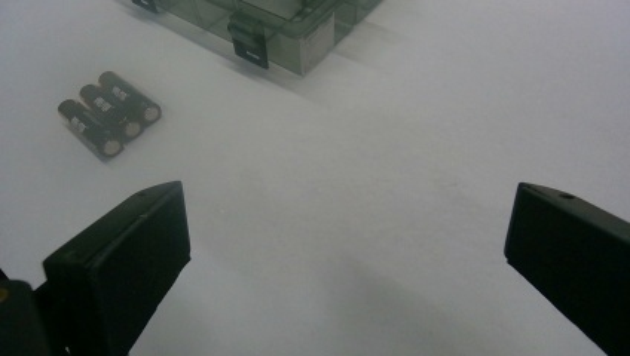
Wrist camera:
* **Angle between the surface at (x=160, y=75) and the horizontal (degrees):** 0
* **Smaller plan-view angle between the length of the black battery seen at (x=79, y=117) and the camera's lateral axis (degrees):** 42
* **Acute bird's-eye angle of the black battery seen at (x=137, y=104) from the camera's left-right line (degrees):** 38
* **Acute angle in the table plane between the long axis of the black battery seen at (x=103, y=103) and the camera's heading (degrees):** 43
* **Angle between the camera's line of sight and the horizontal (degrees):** 60
